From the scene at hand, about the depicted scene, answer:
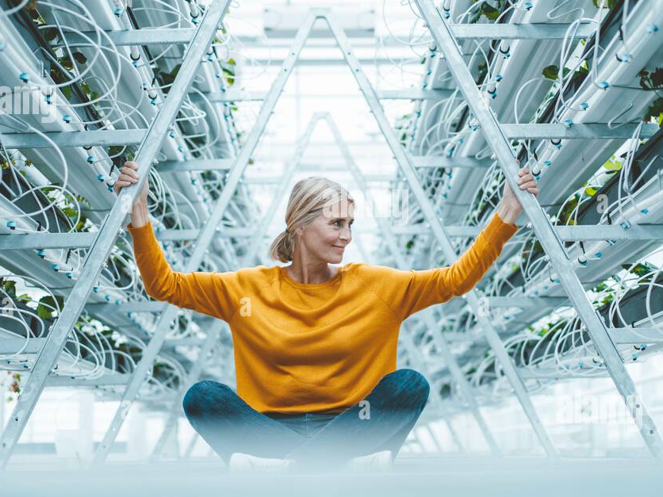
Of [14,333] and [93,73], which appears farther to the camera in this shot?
[14,333]

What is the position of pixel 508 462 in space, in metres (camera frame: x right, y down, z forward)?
(0.69, 0.83, 3.50)

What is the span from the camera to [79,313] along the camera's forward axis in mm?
2531

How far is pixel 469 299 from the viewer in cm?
364

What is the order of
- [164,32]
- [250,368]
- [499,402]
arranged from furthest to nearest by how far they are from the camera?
1. [499,402]
2. [164,32]
3. [250,368]

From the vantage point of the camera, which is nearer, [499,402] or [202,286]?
[202,286]

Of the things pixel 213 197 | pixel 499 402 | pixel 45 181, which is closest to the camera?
pixel 45 181

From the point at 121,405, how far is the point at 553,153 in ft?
7.45

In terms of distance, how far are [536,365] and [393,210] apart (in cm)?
190

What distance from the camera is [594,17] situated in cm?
277

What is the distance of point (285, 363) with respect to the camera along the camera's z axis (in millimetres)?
2197

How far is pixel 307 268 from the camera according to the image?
2299 millimetres

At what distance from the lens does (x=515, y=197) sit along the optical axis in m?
2.25

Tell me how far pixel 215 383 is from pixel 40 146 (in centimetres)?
106

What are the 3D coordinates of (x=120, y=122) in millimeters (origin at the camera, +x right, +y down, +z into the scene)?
(-828, -496, 3610)

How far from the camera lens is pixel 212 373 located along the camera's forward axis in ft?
30.1

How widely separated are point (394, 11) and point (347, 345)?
621 cm

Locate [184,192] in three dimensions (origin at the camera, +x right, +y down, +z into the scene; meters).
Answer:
(-0.74, -0.29, 4.64)

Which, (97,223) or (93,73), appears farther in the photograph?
(97,223)

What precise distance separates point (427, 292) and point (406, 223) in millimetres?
4514

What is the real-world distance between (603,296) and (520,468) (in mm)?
2674

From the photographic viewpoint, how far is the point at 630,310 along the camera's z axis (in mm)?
3625

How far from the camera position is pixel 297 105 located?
10.4 meters
